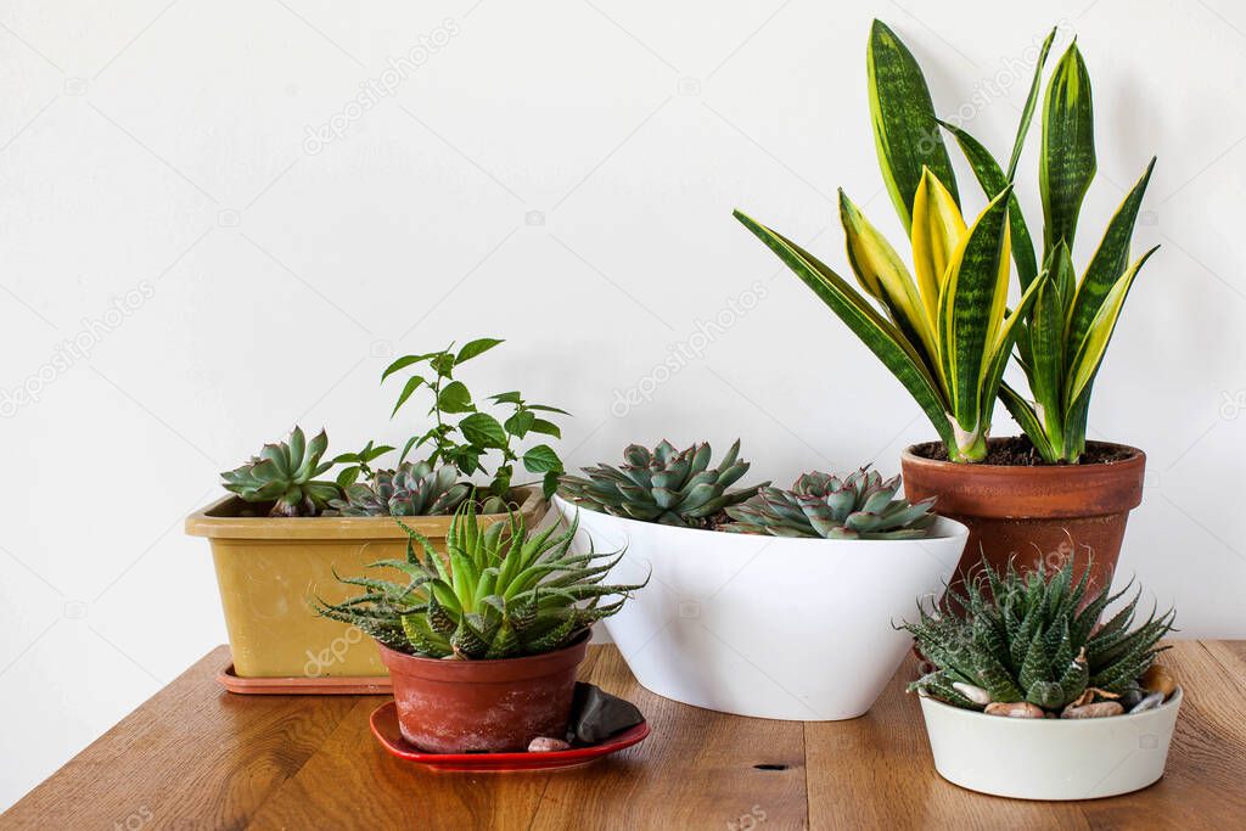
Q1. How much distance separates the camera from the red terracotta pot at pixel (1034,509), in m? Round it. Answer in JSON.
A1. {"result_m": 1.15}

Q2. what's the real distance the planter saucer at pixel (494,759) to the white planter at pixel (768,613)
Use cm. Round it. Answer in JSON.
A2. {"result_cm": 19}

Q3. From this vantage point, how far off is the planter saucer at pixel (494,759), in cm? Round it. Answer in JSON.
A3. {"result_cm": 103}

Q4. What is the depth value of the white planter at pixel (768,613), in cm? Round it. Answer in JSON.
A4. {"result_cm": 108}

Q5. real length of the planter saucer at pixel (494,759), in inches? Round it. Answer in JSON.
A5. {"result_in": 6}

